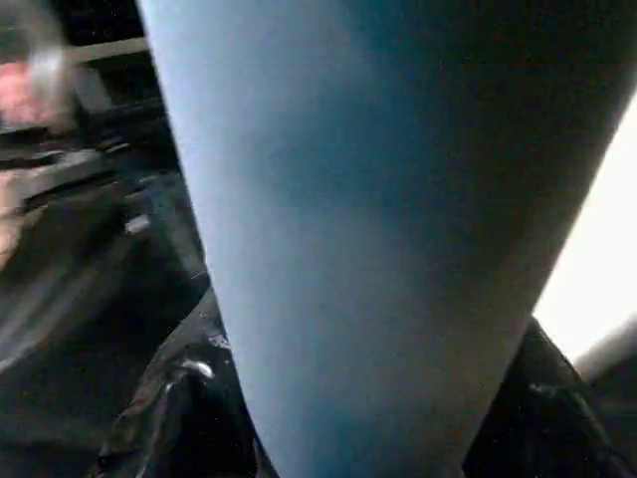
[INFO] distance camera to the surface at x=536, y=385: 63 millimeters.
